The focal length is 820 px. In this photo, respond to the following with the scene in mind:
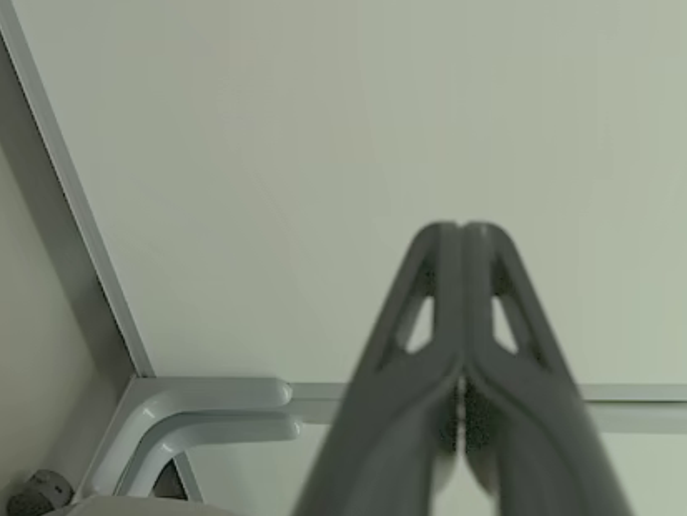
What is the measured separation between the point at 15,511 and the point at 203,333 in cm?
24.7

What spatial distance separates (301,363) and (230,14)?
1.342 ft

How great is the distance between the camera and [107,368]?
3.422 feet

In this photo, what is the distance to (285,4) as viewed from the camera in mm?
654

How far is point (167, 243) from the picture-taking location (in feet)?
2.764

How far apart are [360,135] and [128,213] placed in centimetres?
25.4

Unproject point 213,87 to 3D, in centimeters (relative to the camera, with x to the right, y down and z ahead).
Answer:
(-11.0, -14.9, 71.4)

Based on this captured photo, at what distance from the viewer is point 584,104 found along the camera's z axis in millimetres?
661

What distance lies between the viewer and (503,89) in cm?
66.8

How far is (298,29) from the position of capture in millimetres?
667

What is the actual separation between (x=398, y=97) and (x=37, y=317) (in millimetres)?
459

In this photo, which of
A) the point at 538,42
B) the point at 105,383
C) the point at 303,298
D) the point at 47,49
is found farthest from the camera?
the point at 105,383

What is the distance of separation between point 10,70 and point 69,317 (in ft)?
0.920

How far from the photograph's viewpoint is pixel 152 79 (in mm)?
720

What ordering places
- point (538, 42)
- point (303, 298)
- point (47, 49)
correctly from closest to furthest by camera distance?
1. point (538, 42)
2. point (47, 49)
3. point (303, 298)

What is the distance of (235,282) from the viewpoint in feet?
2.827

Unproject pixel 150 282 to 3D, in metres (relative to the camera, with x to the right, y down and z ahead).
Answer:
(-0.197, 0.023, 0.881)

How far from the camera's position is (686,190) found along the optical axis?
2.281 ft

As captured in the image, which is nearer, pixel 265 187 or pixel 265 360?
pixel 265 187

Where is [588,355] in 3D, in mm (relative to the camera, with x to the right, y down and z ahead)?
(260, 102, 848)

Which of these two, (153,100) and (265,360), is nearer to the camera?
(153,100)

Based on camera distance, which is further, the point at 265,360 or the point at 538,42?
the point at 265,360

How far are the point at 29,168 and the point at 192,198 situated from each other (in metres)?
0.194
